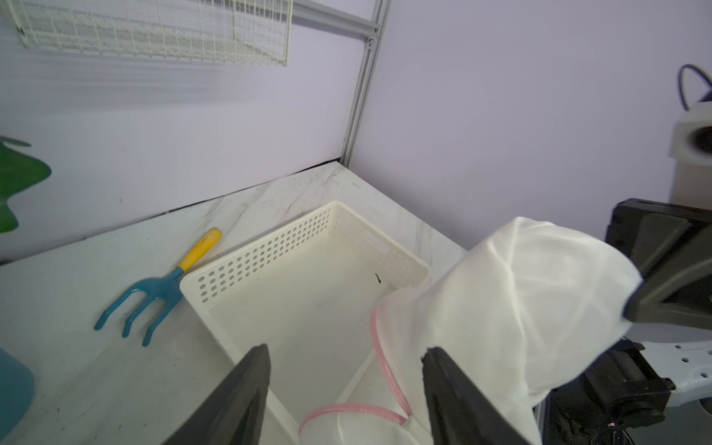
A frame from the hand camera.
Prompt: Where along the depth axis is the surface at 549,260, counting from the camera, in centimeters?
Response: Approximately 15.6 centimeters.

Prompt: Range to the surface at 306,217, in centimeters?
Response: Approximately 50.0 centimeters.

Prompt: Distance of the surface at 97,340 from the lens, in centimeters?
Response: Approximately 33.1 centimeters.

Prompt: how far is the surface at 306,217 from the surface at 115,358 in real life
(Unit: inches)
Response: Approximately 12.9 inches.

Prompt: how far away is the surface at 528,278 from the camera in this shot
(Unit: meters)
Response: Approximately 0.156 meters.

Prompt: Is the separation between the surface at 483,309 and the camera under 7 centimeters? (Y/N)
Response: N.

